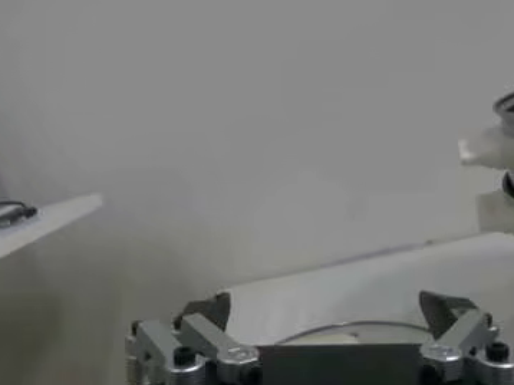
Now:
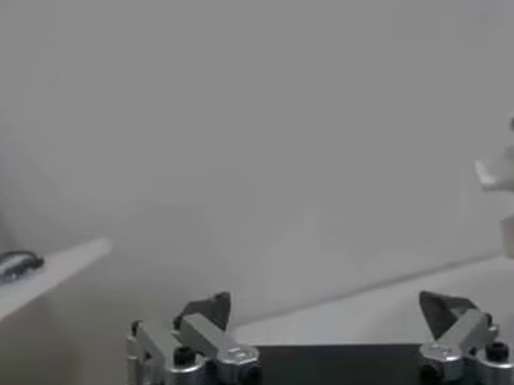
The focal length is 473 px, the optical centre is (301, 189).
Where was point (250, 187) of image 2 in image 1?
[242, 153]
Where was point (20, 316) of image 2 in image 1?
[8, 266]
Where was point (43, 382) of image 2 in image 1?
[28, 331]
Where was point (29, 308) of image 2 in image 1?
[17, 258]
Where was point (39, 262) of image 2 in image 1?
[32, 211]
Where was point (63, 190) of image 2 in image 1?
[57, 144]
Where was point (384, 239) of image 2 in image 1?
[368, 212]
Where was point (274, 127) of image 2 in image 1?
[269, 95]
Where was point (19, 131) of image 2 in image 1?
[15, 82]
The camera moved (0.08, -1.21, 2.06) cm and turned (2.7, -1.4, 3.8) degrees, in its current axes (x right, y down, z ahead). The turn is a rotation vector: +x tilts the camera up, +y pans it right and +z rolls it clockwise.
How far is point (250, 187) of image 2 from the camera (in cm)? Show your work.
Match in image 1: (242, 153)
Lens distortion: small
Without the rotation = (242, 153) rotated by (-2.7, 1.4, -3.8) degrees = (252, 179)
Shift in y = 179 − 187 = -8 px, too small to triangulate
Depth by eye ≈ 71.4 cm
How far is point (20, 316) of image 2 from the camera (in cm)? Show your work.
Match in image 1: (8, 266)
Lens distortion: small
Without the rotation = (8, 266) rotated by (-2.7, 1.4, -3.8) degrees = (27, 307)
Shift in y = 307 − 316 = -9 px, too small to triangulate
Depth by eye ≈ 81.9 cm
